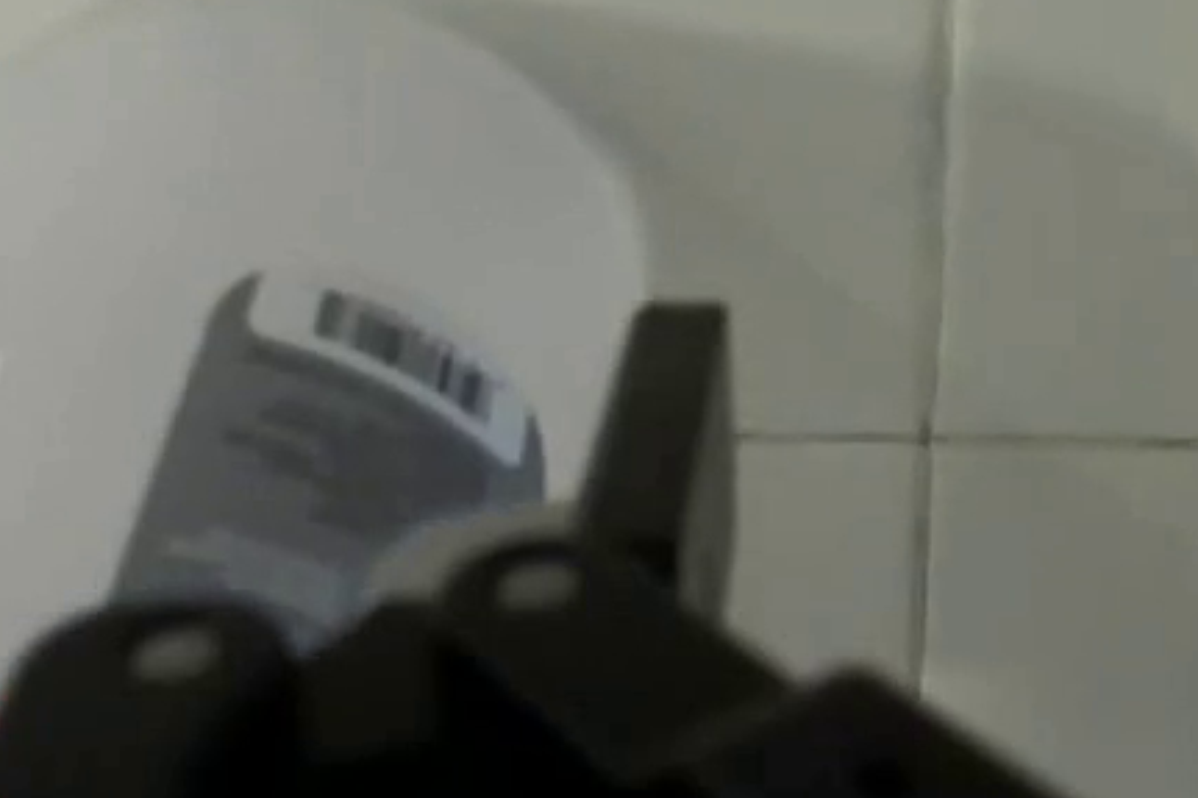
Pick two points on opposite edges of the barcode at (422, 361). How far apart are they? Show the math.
Physical size ≈ 2.5 cm
Edge pixels: (318, 306), (490, 398)
Size in pixels = √((490 - 318)² + (398 - 306)²) = 195 px
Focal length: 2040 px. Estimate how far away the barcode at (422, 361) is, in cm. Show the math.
Depth = focal length · physical size / size in pixels = 2040 · 2.5 / 195 = 26.2 cm
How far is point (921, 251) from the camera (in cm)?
35.0
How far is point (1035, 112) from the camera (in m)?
0.333
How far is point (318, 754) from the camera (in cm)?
10.9
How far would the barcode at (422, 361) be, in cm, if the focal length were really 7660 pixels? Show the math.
Depth = focal length · physical size / size in pixels = 7660 · 2.5 / 195 = 98.2 cm
